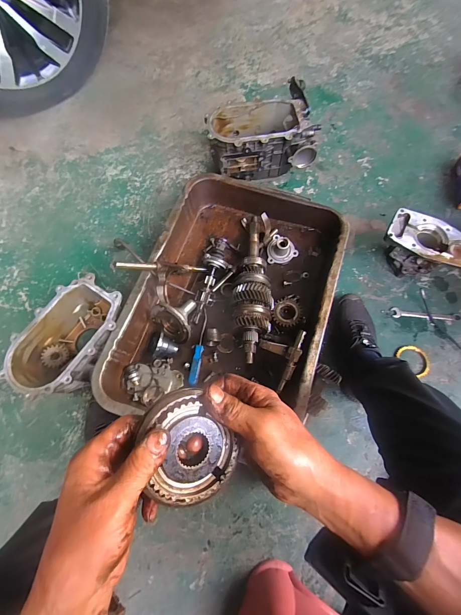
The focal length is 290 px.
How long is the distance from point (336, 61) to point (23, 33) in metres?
1.008

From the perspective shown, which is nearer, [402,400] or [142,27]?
[402,400]

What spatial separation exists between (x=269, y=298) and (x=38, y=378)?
56.8 cm

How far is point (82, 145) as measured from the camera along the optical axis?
0.946 meters

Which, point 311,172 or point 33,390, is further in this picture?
point 311,172

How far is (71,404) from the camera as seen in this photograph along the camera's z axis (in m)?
0.681

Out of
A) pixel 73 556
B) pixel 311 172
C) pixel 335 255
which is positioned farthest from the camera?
pixel 311 172

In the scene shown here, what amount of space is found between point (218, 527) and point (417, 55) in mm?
1558

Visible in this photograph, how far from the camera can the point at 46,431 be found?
2.158ft

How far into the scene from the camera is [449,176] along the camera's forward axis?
0.822m

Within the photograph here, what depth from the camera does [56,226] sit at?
2.754ft

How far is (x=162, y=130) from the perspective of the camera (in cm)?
98.2

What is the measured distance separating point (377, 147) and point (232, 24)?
77.5 centimetres

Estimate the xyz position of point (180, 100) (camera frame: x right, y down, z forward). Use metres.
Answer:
(-0.178, -0.730, 1.012)

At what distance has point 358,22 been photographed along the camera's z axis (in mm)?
1088

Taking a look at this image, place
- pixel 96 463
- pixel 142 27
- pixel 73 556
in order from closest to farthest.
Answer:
pixel 73 556, pixel 96 463, pixel 142 27

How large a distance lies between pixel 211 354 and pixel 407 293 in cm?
52.9

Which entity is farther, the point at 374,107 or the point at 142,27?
the point at 142,27

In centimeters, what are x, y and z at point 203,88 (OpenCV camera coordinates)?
(-9.6, -78.3, 102.8)

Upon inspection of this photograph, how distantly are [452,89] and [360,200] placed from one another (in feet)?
1.770

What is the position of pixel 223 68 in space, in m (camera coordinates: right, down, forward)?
(-0.027, -0.875, 1.051)

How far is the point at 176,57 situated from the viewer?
1.108m

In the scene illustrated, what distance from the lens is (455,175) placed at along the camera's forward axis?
2.649ft
